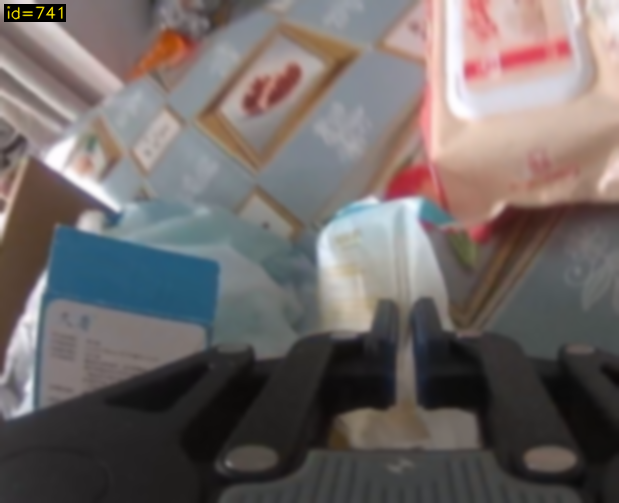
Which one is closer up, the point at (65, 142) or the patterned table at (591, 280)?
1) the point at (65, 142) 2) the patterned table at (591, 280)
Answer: 2) the patterned table at (591, 280)
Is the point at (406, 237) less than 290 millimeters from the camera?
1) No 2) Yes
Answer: 2) Yes
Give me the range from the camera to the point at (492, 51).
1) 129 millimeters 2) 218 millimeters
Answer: 2) 218 millimeters
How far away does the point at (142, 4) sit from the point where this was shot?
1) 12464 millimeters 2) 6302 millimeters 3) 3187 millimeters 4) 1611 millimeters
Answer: 4) 1611 millimeters
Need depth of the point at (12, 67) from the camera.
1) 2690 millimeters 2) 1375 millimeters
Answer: 2) 1375 millimeters
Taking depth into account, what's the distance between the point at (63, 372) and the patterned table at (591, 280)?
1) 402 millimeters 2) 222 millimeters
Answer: 2) 222 millimeters
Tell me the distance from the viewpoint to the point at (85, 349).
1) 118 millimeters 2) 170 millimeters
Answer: 2) 170 millimeters
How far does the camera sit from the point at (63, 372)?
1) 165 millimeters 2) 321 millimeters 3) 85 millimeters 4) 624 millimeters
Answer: 1) 165 millimeters
